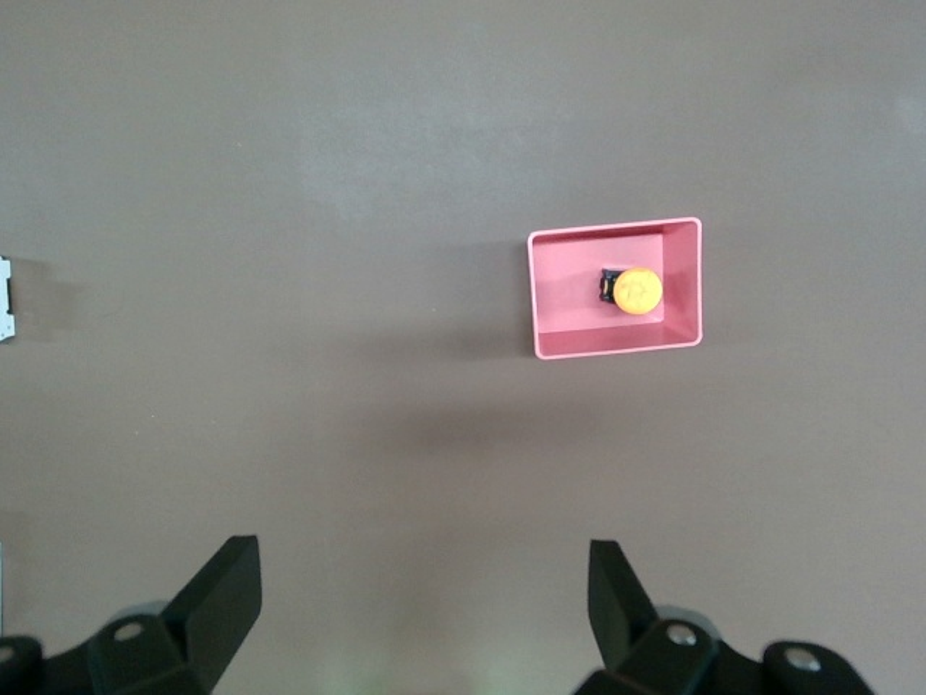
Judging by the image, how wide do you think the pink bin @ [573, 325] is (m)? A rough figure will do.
Around 0.15 m across.
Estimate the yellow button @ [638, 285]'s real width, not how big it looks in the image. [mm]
I'd estimate 39 mm.
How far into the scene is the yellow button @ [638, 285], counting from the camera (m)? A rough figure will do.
It's about 0.46 m away.
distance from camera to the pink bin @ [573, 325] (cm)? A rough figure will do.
I'd estimate 54 cm.
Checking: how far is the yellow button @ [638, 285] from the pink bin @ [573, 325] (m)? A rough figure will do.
It's about 0.10 m.
